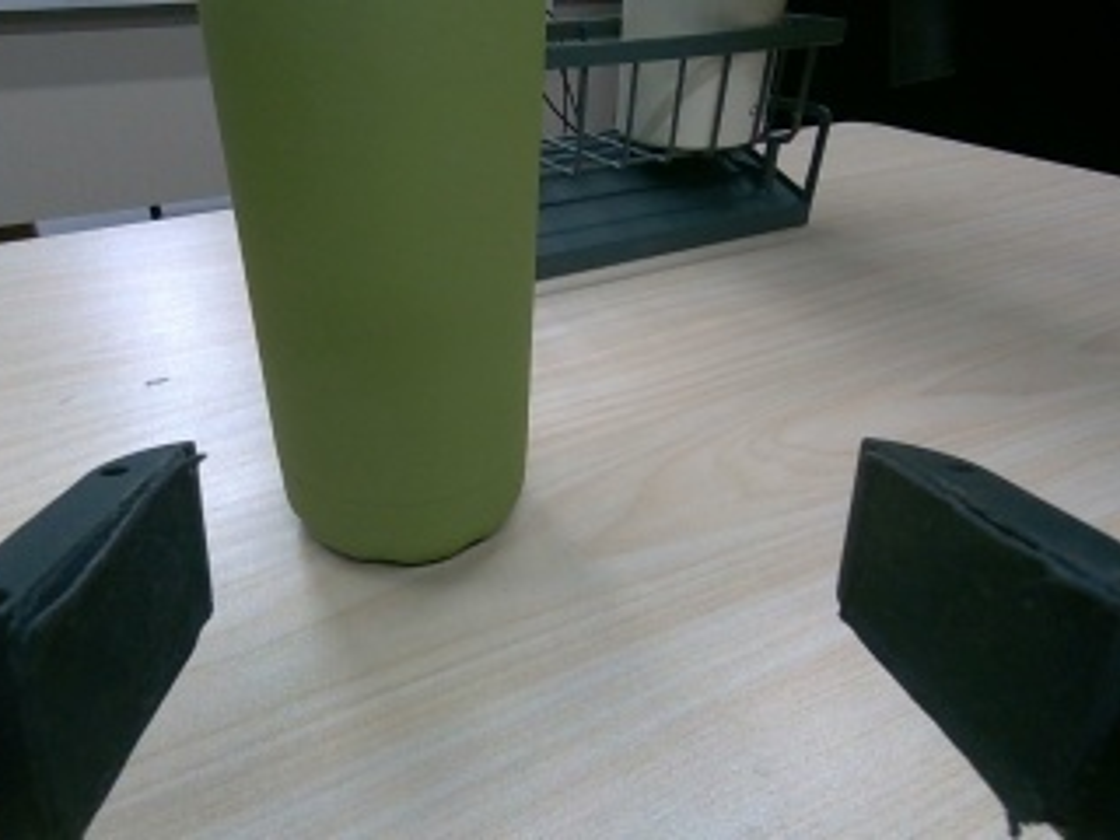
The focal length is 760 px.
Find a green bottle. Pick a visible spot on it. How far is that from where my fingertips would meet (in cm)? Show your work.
Where the fingertips would meet: at (529, 471), depth ≈ 11.4 cm
Green bottle: at (376, 92), depth ≈ 13.9 cm
Forward = object depth − fingertip depth = 13.9 − 11.4 = 2.5 cm
Right of the fingertips ≈ -2.6 cm
Down from the fingertips ≈ -6.8 cm
Distance = √(forward² + right² + down²) = √(2.5² + (-2.6)² + (-6.8)²) = 7.7 cm
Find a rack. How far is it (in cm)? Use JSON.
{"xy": [649, 197], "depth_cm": 40.4}
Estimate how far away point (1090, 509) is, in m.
0.222
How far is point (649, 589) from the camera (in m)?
0.197
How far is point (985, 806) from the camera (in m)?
0.147
